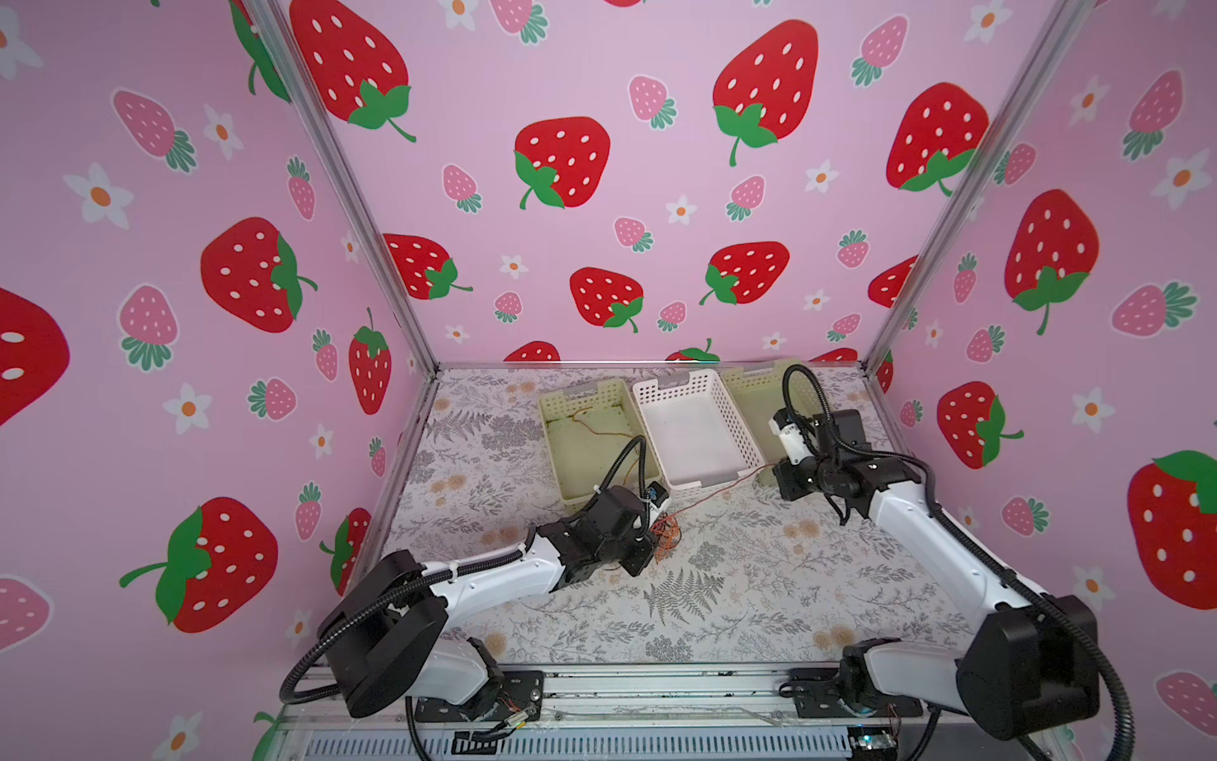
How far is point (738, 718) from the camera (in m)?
0.74
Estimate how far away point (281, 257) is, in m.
0.74
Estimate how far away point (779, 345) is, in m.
1.23
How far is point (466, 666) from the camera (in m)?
0.60
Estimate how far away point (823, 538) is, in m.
0.93
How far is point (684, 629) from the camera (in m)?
0.82
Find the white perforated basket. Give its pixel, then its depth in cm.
(693, 437), 106.6 cm
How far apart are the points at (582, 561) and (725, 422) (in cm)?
57.7
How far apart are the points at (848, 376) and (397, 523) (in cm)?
113.8
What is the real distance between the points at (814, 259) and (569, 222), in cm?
55.4
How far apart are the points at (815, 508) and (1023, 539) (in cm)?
33.5
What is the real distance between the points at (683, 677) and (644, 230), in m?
0.86
